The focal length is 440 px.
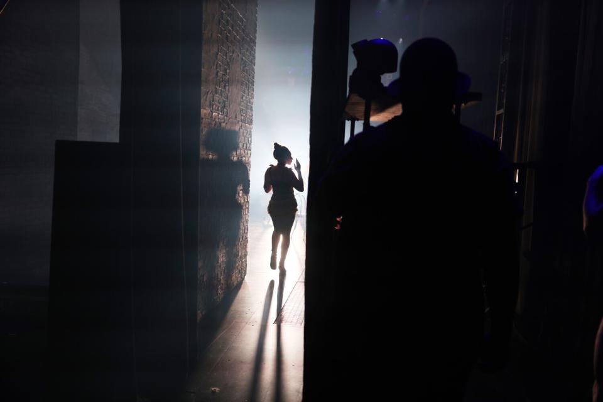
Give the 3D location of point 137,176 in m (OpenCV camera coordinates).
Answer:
(-1.09, -0.16, 2.96)

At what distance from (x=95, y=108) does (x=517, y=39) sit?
26.1ft

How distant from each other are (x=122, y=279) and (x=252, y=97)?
3656 millimetres

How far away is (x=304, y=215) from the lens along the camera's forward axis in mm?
13938

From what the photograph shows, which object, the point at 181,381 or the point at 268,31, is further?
the point at 268,31

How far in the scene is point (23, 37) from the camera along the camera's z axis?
718 centimetres

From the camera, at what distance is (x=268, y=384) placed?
10.6 feet

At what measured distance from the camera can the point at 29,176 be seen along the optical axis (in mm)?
7531

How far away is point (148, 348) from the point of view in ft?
10.4

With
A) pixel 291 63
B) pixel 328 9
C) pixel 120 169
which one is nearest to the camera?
pixel 328 9

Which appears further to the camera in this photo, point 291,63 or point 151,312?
point 291,63

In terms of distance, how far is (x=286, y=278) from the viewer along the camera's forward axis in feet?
20.3

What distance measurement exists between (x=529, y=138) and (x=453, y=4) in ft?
16.6

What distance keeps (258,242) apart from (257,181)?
42.2 feet

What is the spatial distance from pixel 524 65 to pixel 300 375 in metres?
3.64

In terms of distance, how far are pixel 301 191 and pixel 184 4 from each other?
108 inches

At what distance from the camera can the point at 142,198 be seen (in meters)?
2.98

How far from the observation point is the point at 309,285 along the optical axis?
7.00ft

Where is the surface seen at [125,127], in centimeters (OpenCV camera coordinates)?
(-115, -48, 289)

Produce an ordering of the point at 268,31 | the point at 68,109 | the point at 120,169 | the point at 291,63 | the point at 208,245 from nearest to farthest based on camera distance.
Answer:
1. the point at 120,169
2. the point at 208,245
3. the point at 68,109
4. the point at 268,31
5. the point at 291,63

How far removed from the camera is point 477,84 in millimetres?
6680

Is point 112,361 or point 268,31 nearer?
point 112,361

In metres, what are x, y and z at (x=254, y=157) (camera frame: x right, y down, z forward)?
(-2.58, -2.41, 24.45)
